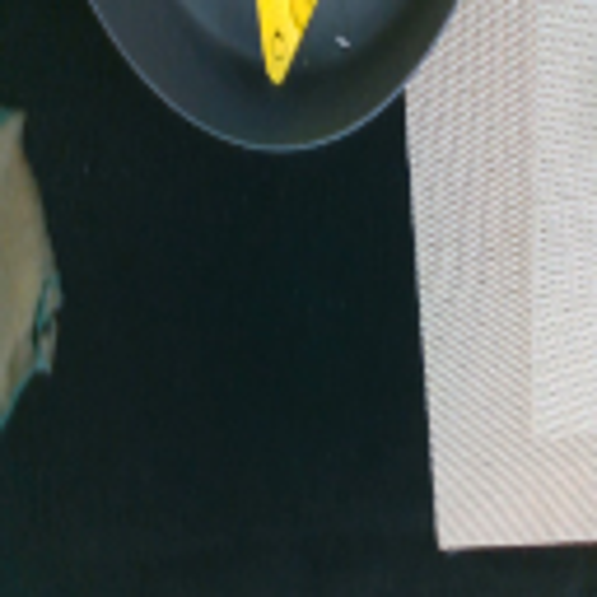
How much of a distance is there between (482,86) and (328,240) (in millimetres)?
64

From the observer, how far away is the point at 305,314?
0.207 m

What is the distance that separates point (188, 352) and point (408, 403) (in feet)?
0.272

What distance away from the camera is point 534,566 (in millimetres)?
225

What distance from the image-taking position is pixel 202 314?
0.683ft

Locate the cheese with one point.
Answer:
(286, 34)

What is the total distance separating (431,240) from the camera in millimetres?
202

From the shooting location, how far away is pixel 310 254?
7.96 inches

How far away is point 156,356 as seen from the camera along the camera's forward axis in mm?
212

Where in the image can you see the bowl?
(212, 81)

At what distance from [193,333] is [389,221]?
0.254ft

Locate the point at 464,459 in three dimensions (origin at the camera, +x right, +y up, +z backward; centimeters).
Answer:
(6.3, -4.4, -21.8)

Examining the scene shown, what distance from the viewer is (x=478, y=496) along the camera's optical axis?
0.723 ft

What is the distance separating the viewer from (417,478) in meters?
0.218

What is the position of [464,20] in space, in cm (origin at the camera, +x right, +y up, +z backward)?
(5.3, 6.7, -18.2)

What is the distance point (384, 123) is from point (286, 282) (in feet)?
0.175
